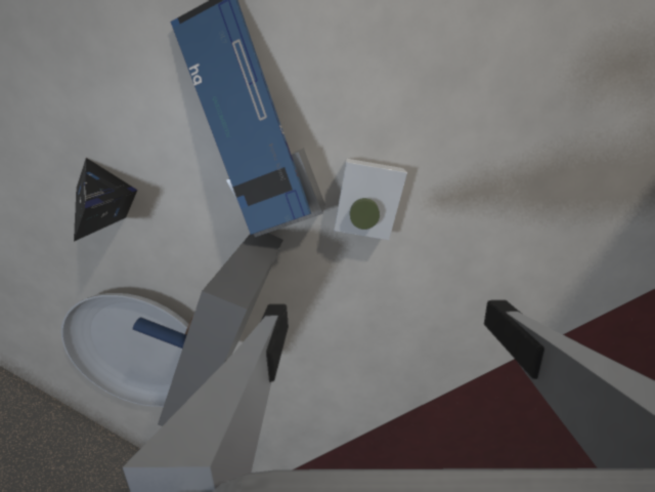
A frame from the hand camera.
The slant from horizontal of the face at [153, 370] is 0 deg.
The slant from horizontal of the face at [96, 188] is 90 deg.
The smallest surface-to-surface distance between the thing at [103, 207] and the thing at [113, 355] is 10.0 cm.
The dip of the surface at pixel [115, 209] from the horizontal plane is 90 deg.
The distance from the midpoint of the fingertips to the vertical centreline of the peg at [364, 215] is 0.3 cm.
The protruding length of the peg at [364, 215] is 1.2 cm.
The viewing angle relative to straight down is 25 deg.
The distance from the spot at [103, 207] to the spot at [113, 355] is 27.8 cm.
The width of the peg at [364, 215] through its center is 3.0 cm.
